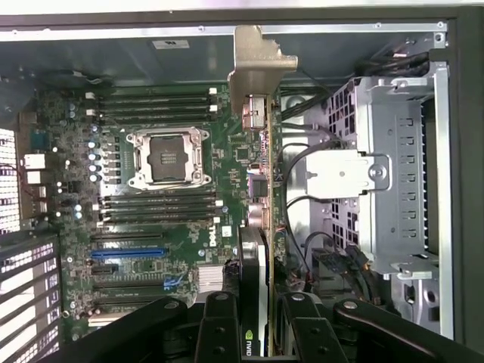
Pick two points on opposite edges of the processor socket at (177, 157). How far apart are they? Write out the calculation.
Physical size ≈ 8.4 cm
Edge pixels: (134, 160), (202, 156)
Apparent size = sqrt((202 - 134)^2 + (160 - 156)^2) = 68 px
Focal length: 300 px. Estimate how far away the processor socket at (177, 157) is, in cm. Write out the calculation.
Depth = focal length * physical size / apparent size = 300 * 8.4 / 68 = 37.1 cm
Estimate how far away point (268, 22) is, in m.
0.23
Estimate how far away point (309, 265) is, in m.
0.36
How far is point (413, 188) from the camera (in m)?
0.30
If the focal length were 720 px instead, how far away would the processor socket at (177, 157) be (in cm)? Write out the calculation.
Depth = focal length * physical size / apparent size = 720 * 8.4 / 68 = 88.9 cm
